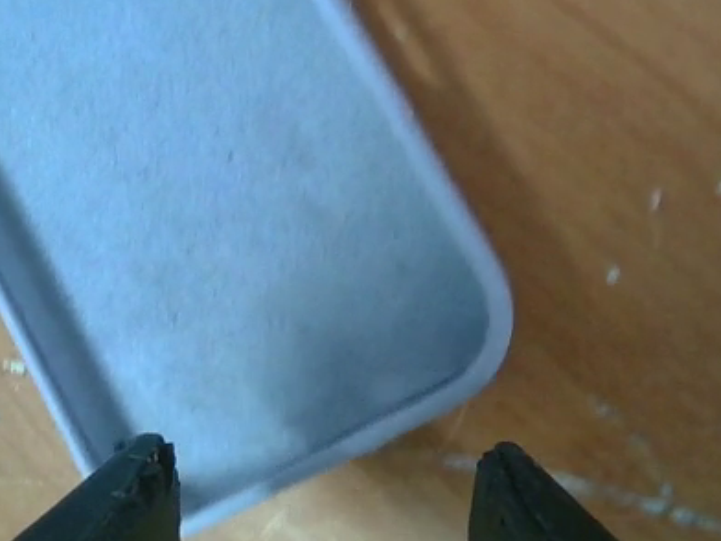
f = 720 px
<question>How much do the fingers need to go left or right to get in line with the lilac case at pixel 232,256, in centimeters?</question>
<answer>left by 1.6 centimeters</answer>
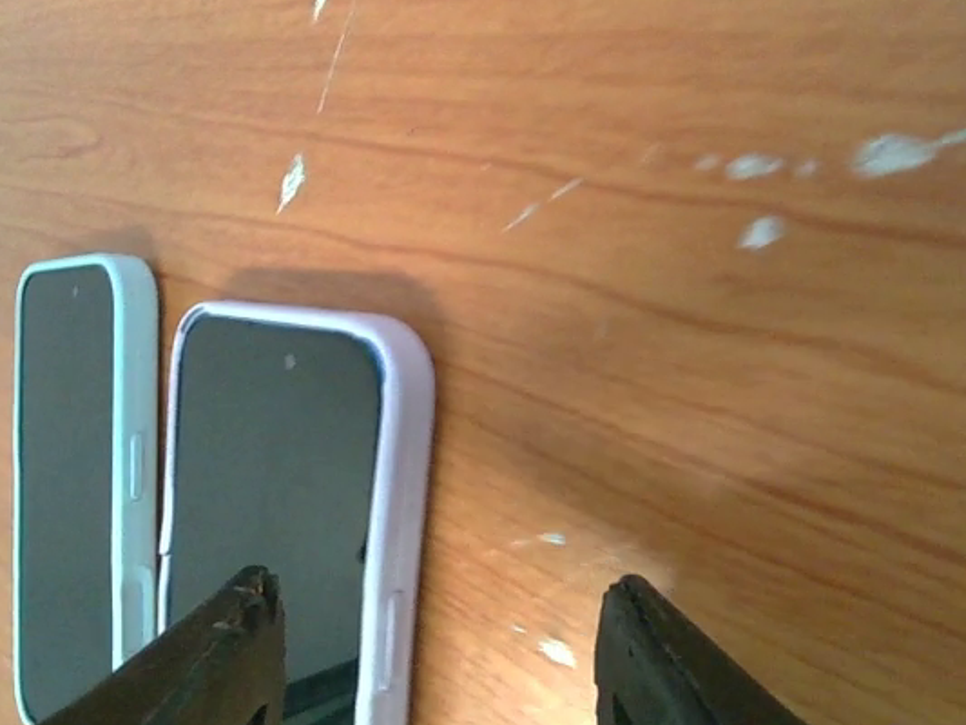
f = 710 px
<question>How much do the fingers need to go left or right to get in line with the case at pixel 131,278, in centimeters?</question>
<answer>left by 8.3 centimeters</answer>
